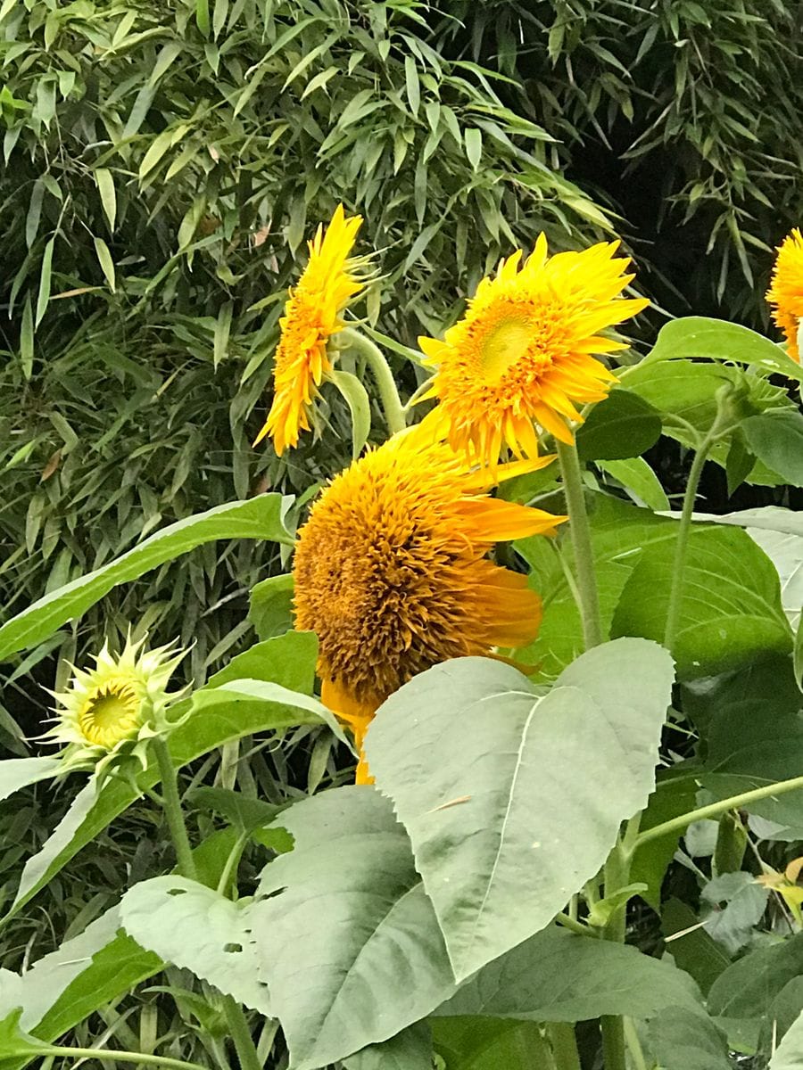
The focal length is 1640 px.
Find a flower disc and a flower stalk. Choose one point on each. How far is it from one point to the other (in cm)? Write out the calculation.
Flower disc: pixel (407, 572), depth ≈ 80.8 cm
Flower stalk: pixel (687, 509), depth ≈ 83.1 cm
Difference across the image ≈ 14.6 cm
Depth difference = 83.1 − 80.8 = 2.3 cm
Straight-line distance = √(difference across the image² + depth difference²) = √(14.6² + 2.3²) = 14.8 cm
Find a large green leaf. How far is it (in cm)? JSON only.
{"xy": [516, 783], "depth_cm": 69.1}
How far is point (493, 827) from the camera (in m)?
0.676
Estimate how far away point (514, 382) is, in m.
0.812
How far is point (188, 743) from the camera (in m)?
0.876
